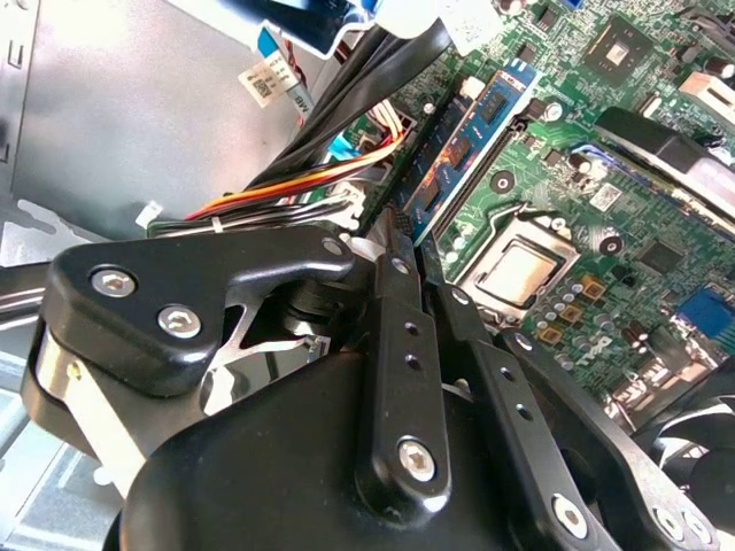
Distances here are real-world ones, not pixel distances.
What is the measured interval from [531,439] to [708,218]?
0.431 ft

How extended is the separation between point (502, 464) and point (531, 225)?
179 mm

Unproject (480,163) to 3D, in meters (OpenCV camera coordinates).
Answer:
(0.054, -0.051, 0.214)

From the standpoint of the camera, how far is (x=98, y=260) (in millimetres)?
78

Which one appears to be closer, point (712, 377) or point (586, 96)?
point (586, 96)

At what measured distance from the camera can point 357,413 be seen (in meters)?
0.079

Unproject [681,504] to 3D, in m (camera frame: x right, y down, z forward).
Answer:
(0.061, 0.045, 0.086)

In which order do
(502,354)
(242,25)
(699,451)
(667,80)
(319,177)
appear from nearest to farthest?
(242,25) → (502,354) → (319,177) → (667,80) → (699,451)

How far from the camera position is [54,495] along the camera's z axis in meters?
0.140

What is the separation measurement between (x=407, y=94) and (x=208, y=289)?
0.496 ft

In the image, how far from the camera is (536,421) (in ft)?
0.279

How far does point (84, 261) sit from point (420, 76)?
0.164 m

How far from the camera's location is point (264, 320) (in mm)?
115

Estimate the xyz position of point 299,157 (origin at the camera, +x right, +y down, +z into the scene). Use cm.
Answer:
(-2.4, -4.0, 16.1)

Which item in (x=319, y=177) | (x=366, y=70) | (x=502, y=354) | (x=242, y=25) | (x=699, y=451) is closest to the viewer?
(x=242, y=25)

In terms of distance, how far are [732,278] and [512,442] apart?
0.840 ft

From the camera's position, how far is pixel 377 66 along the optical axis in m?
0.134

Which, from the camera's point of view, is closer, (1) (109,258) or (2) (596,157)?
(1) (109,258)

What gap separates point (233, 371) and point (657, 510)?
10.42 inches

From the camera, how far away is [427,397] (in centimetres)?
8.0

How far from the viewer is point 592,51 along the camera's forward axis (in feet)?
0.639

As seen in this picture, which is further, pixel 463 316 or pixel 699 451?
pixel 699 451

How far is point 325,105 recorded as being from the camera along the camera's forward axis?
154 millimetres
